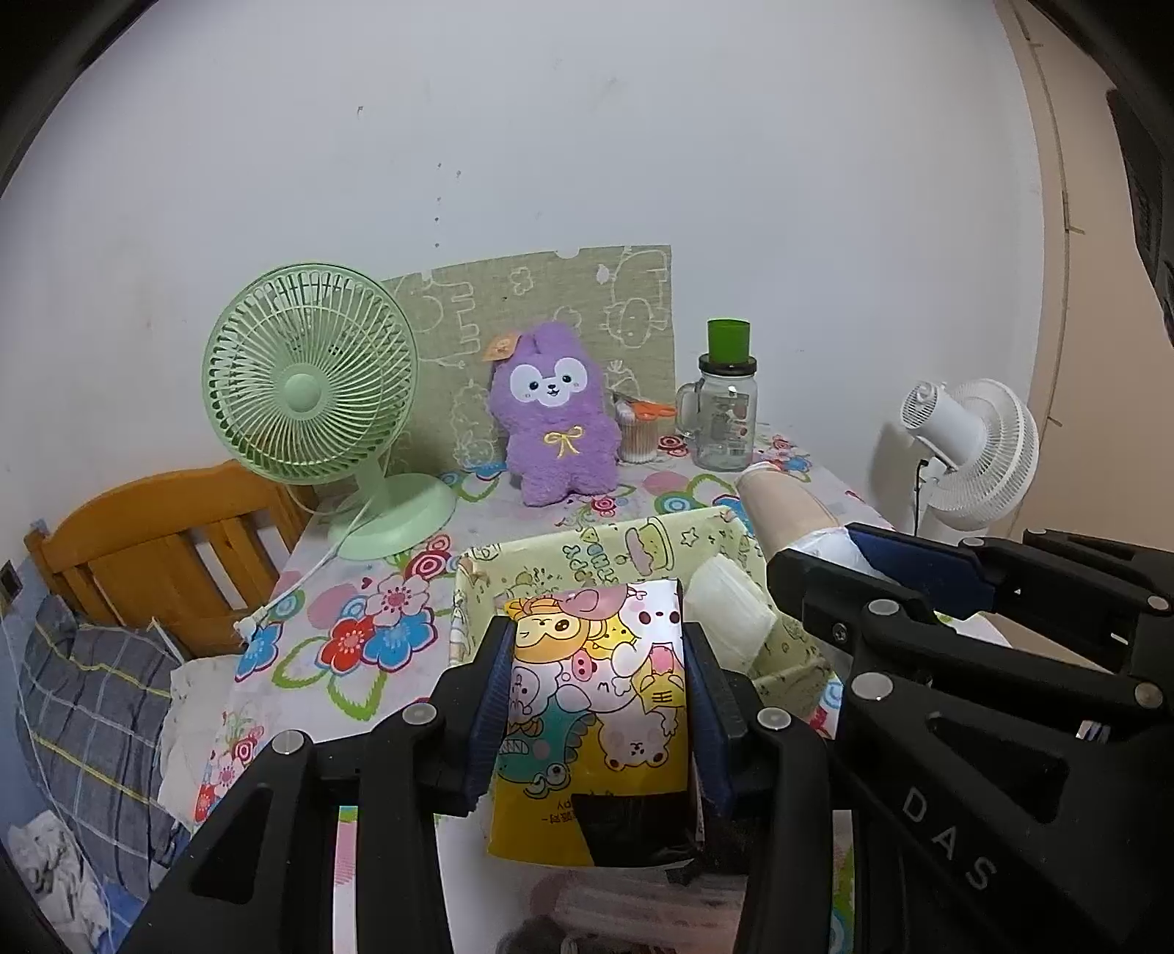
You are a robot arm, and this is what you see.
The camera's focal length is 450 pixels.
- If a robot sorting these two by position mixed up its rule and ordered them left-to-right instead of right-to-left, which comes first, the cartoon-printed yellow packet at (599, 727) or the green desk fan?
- The green desk fan.
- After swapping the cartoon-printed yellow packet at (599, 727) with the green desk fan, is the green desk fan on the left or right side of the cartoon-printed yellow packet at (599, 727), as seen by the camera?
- Right.
